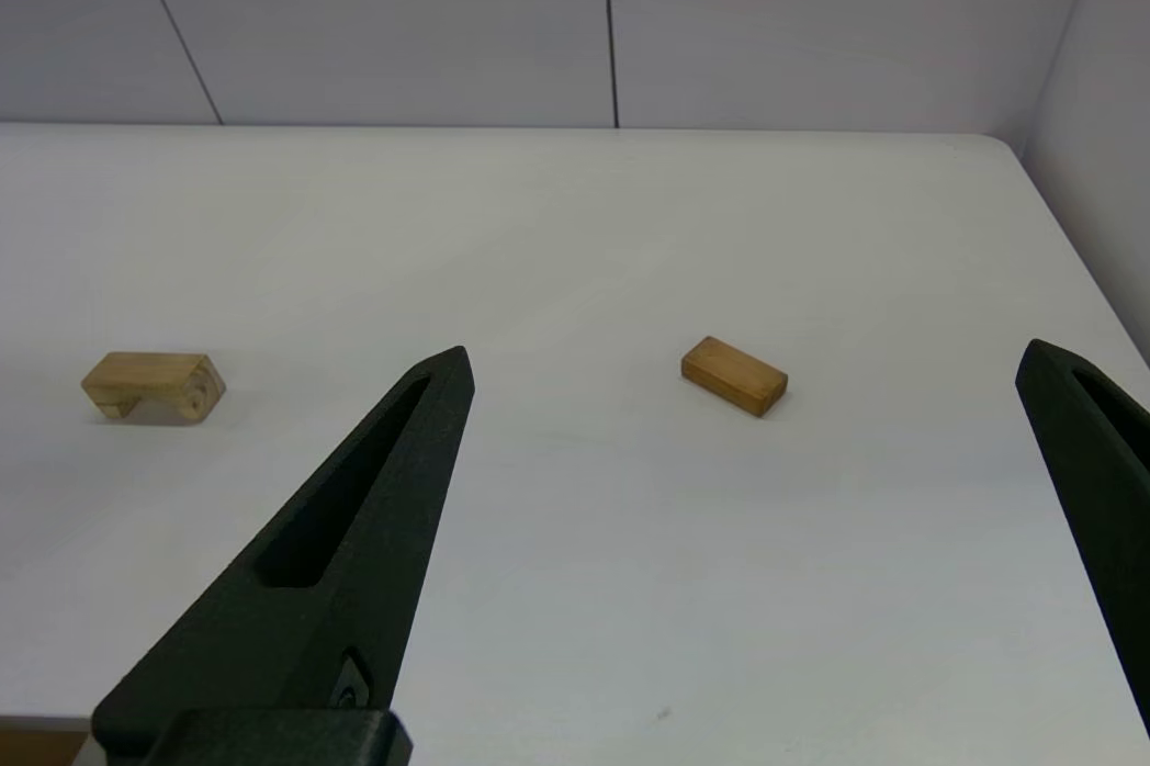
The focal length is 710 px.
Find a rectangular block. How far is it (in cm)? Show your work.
Position in the image: (734, 375)
Opposite edges: (690, 351), (778, 399)
Size in pixels = √((778 − 690)² + (399 − 351)²) = 100 px
Actual size ≈ 6.3 cm
Distance = focal length × actual size / size in pixels = 710 × 6.3 / 100 = 44.7 cm
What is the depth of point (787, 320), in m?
0.494
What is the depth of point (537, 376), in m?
0.453
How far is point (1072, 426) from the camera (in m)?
0.106
